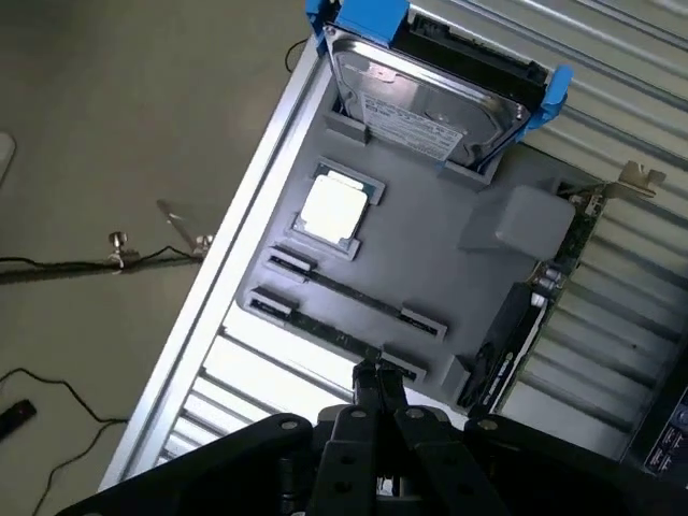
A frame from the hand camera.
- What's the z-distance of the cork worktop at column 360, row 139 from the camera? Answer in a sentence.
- I can't spot any cork worktop.
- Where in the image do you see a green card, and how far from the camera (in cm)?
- column 527, row 324, 25.2 cm
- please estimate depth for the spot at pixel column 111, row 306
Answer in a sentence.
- Along the camera's viewing axis, the spot at pixel column 111, row 306 is 122.7 cm out.
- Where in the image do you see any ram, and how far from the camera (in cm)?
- column 355, row 300, 31.8 cm
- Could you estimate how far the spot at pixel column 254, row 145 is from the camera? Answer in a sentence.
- The distance from the camera to the spot at pixel column 254, row 145 is 117.6 cm.
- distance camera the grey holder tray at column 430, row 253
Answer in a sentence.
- The grey holder tray at column 430, row 253 appears at a camera distance of 32.6 cm.
